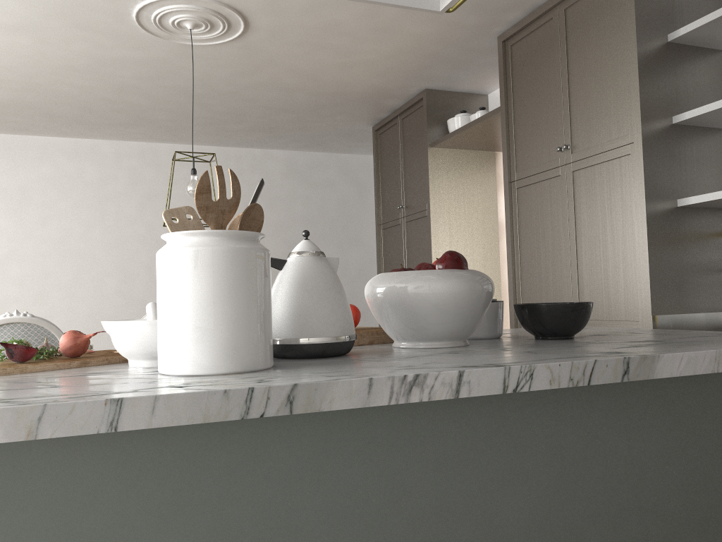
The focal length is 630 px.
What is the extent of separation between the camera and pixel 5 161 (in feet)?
17.8

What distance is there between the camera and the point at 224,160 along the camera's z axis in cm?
612

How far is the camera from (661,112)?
2.76 metres

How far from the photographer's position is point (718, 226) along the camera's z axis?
2851 millimetres

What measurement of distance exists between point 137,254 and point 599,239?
425cm

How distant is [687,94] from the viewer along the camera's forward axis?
2.83 meters

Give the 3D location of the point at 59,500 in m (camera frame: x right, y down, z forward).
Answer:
(-0.36, 0.28, 0.75)

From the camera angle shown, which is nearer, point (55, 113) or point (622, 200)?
point (622, 200)

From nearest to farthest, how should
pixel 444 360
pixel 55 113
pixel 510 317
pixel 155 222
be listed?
pixel 444 360 < pixel 510 317 < pixel 55 113 < pixel 155 222

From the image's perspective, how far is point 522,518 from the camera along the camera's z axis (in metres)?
0.98

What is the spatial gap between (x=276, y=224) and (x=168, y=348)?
5.42 m

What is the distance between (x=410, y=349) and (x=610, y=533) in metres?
0.47

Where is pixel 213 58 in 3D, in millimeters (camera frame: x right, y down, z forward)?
(-925, -1334, 3936)

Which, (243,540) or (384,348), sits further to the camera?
(384,348)

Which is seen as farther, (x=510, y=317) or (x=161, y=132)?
(x=161, y=132)

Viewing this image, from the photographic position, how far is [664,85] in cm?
278

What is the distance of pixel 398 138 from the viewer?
5132 millimetres

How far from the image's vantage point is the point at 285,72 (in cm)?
420

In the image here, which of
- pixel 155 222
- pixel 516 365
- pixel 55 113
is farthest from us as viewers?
pixel 155 222

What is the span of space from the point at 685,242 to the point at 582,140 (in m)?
0.71

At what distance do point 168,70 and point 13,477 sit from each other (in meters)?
3.81

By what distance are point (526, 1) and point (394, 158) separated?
206 cm

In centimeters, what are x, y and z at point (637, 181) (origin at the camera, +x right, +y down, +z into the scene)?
(121, -39, 274)
